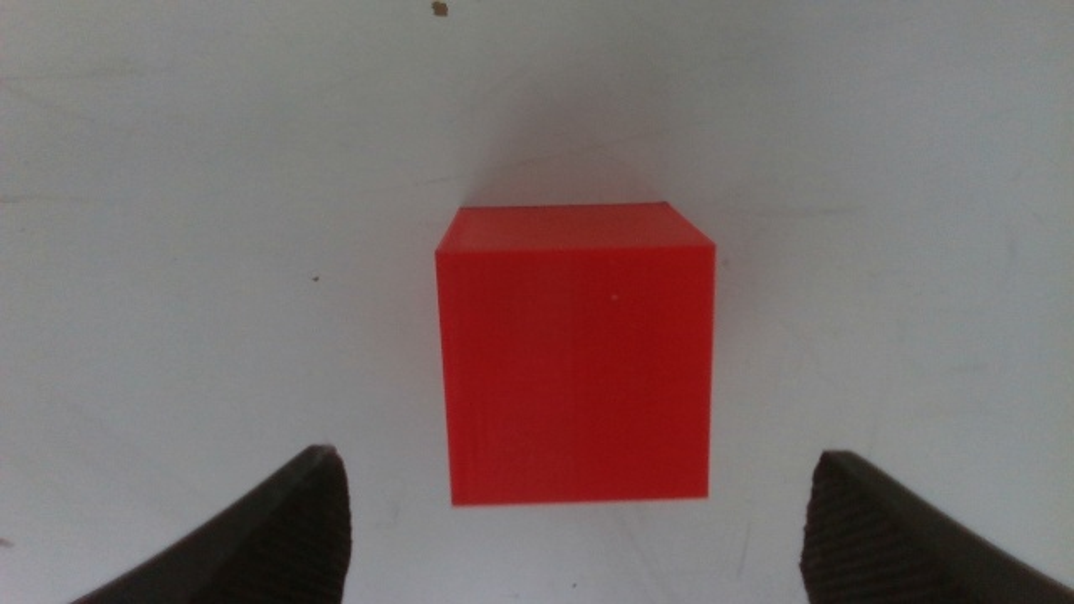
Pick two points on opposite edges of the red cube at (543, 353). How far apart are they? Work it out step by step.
Real size ≈ 4.5 cm
Edge pixels: (443, 357), (711, 349)
Size in pixels = √((711 - 443)² + (357 - 349)²) = 268 px
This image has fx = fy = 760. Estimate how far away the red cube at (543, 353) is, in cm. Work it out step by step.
Distance = focal length × real size / size in pixels = 760 × 4.5 / 268 = 12.8 cm
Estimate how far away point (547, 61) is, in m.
0.166
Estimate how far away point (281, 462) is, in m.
0.188
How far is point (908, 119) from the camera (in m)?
0.172
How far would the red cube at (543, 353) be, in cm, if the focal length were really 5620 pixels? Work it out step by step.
Distance = focal length × real size / size in pixels = 5620 × 4.5 / 268 = 94.4 cm
